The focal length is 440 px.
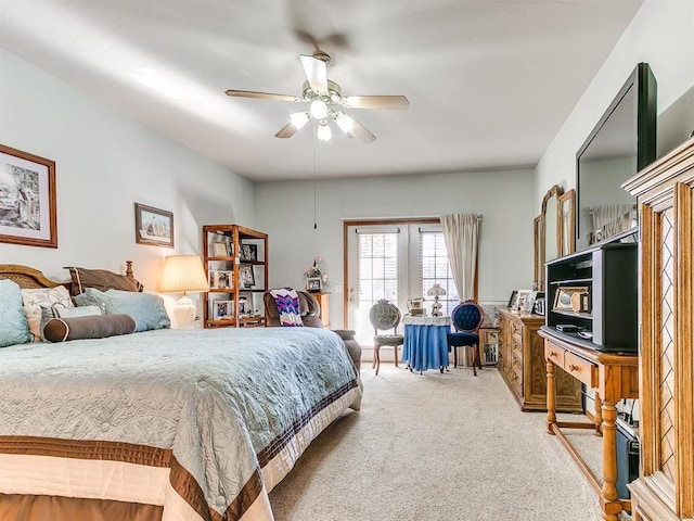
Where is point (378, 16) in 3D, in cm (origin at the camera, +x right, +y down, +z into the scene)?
(18, -134, 242)

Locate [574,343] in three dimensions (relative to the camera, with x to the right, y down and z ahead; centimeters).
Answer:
(118, 43, 228)

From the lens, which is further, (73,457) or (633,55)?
(633,55)

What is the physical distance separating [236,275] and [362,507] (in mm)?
3513

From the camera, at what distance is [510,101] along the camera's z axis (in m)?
3.62

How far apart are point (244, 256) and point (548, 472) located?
14.3ft

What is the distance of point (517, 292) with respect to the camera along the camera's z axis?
5.54m

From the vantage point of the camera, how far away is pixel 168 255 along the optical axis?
14.7 ft

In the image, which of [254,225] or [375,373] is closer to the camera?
[375,373]

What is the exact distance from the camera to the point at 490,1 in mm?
2297

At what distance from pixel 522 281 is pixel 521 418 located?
2.73 meters

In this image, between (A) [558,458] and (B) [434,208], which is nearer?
(A) [558,458]

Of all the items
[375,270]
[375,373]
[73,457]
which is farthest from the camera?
[375,270]

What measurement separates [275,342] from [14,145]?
2.19 meters

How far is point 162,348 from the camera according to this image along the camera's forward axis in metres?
2.28

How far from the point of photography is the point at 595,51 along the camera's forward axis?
9.18ft

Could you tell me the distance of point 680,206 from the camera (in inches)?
50.4

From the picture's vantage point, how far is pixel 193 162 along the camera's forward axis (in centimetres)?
502

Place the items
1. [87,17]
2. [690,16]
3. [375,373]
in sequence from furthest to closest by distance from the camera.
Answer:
[375,373]
[87,17]
[690,16]

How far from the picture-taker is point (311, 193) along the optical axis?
21.5 ft

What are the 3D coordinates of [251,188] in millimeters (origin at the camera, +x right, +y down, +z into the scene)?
(-1446, -1086, 6617)

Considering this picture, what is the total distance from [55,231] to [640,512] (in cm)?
368

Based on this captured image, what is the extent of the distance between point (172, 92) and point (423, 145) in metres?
2.62
